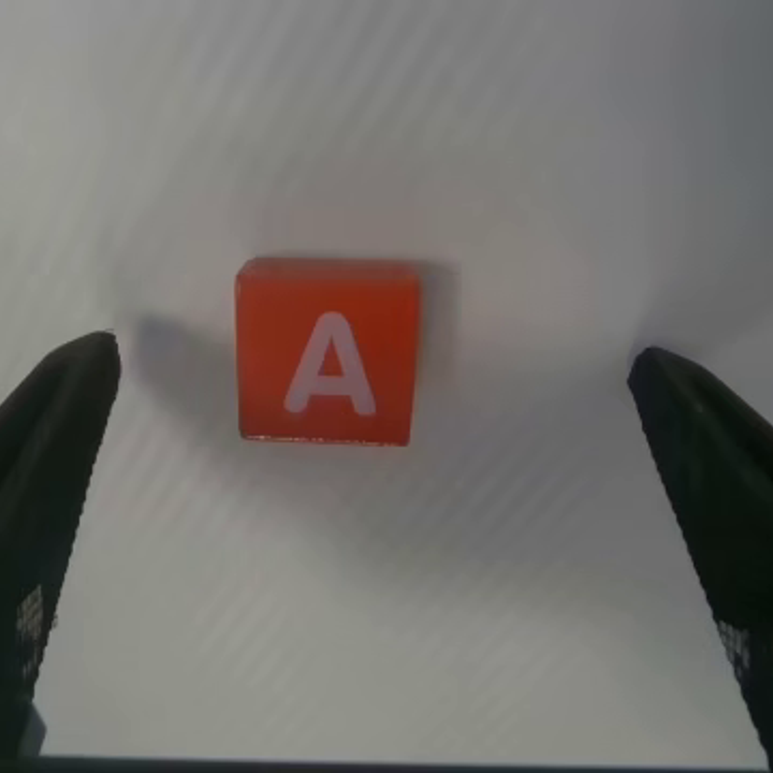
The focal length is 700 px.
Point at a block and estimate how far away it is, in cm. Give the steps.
Pixel: (327, 312)
Endpoints: (237, 348), (417, 354)
Span in the image = sqrt((417 - 237)^2 + (354 - 348)^2) = 180 px
Real span ≈ 3.0 cm
Depth = focal length * real span / span in the image = 700 * 3.0 / 180 = 11.7 cm
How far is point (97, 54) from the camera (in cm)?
11.5
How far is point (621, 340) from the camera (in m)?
0.128
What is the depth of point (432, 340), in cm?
13.0
